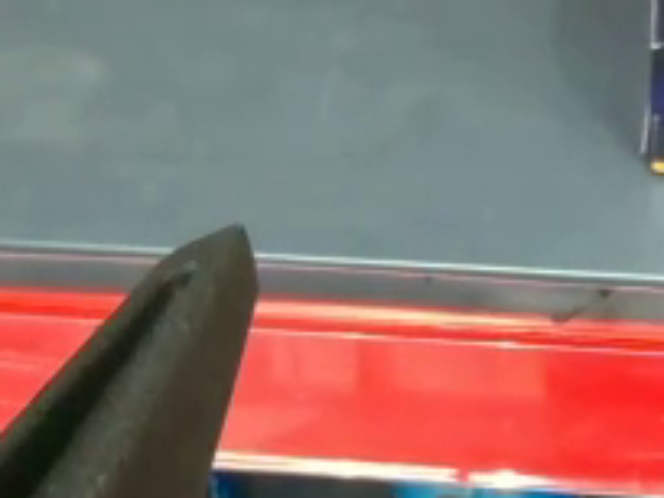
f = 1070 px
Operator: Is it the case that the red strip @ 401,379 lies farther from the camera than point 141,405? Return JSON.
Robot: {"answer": true}
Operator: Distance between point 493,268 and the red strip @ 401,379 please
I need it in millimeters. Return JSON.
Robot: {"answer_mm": 30}
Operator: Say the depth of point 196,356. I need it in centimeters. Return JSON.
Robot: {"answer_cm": 10.9}
